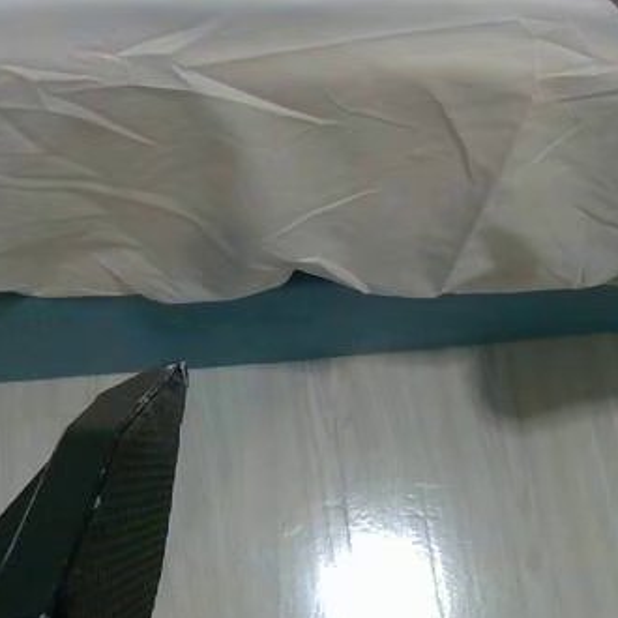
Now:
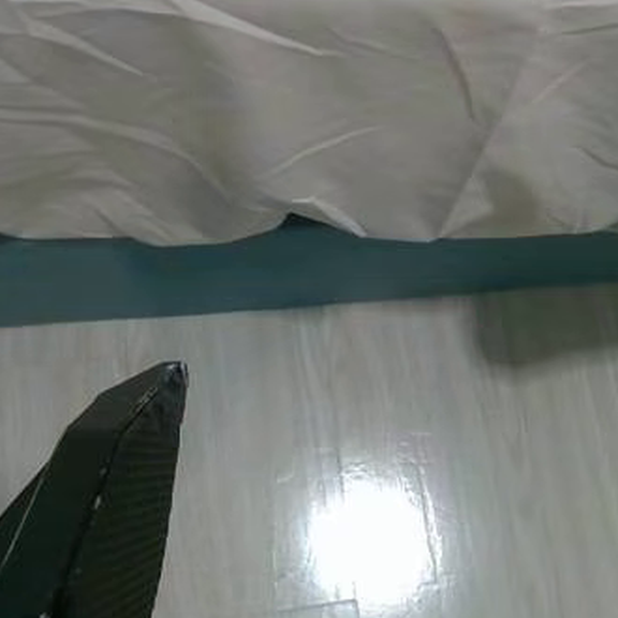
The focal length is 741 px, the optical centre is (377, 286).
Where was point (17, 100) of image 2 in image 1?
[34, 168]
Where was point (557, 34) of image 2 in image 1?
[550, 102]
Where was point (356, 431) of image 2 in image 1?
[363, 484]
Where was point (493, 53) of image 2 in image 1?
[489, 120]
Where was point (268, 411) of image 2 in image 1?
[275, 463]
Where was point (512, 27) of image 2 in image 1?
[506, 96]
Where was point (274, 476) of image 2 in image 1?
[281, 530]
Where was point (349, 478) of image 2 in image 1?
[356, 531]
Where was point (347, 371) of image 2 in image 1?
[354, 423]
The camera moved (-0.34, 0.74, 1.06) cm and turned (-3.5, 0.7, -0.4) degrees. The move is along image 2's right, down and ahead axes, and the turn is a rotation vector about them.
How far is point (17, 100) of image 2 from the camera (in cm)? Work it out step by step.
Same point in image 1: (34, 168)
Lens distortion: too large to triangulate
Depth: about 35.9 cm
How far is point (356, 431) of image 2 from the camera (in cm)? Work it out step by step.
Same point in image 1: (363, 484)
Lens distortion: small
With the camera's turn undone = (363, 484) rotated by (3.5, -0.7, 0.4) degrees = (353, 436)
Shift in y = 436 - 431 = 5 px, too small to triangulate
Depth: about 68.9 cm
